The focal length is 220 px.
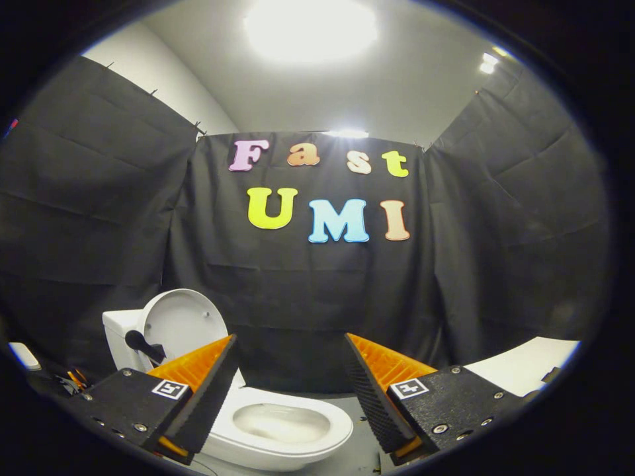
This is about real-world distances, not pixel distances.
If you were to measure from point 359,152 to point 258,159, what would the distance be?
73.0 centimetres

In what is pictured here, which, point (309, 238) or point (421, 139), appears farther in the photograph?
point (421, 139)

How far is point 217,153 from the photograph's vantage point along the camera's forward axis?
4.602 feet

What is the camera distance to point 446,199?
3.616ft

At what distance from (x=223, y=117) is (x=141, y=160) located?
2.524m

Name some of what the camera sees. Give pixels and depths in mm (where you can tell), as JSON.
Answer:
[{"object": "lid", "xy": [178, 323], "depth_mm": 409}, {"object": "tank", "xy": [118, 337]}, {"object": "white toilet", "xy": [291, 430]}]

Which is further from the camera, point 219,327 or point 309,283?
point 309,283

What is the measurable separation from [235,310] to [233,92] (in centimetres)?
343.2

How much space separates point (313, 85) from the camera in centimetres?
227.7

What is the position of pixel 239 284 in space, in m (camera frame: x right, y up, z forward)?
(-0.417, -0.286, 1.080)

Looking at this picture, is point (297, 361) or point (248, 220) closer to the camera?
point (297, 361)

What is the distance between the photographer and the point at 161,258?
1026 millimetres

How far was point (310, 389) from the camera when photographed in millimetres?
889

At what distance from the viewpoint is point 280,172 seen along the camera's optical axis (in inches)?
54.12

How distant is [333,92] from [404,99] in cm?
99.9

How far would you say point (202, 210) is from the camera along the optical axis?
1179 mm

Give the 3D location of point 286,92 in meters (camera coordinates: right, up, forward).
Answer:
(-0.375, 2.438, 2.433)

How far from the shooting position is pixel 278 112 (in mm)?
2866
